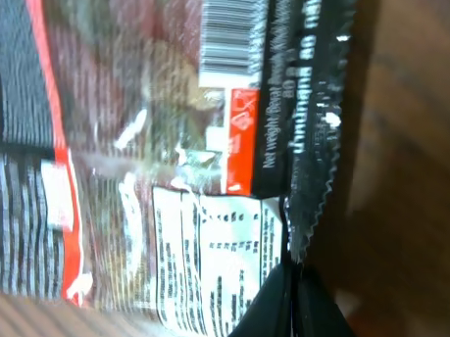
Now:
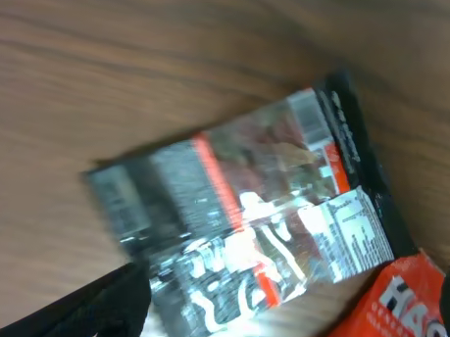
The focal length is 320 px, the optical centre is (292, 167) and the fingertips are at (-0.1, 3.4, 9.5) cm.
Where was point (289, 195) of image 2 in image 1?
[143, 149]
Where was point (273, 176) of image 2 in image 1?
[128, 99]
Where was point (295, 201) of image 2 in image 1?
[152, 166]
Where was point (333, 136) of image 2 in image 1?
[262, 77]
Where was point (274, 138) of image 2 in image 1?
[156, 27]
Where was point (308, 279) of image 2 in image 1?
[125, 298]
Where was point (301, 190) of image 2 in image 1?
[163, 151]
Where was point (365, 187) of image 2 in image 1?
[283, 207]
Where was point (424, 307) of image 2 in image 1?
out of view
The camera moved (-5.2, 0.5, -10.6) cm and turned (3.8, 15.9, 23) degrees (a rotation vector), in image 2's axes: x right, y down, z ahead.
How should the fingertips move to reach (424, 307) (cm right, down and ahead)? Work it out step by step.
In image 1: out of view, so can't triangulate
Estimated depth ≈ 19.6 cm
Right of the camera = (x - centre x) × depth / focal length = (424 - 292) × 19.6 / 320 = 8.1 cm
Down from the camera = (y - centre y) × depth / focal length = (307 - 167) × 19.6 / 320 = 8.6 cm
From the fingertips = (right, down, depth) - fingertips = (8.1, 8.6, 19.6) - (-0.1, 3.4, 9.5) = (8.2, 5.2, 10.1) cm
Between the fingers? no
